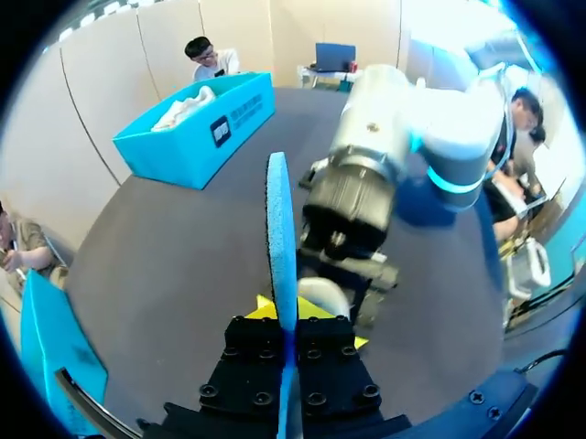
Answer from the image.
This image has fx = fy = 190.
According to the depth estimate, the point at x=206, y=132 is 30.3 cm from the camera.
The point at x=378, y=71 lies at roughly 19.6 cm from the camera.
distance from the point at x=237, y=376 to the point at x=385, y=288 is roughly 15.0 cm
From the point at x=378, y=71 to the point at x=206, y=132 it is 30.8 cm.
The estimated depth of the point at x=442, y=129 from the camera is 14.6 cm.
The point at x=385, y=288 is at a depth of 15.8 cm.
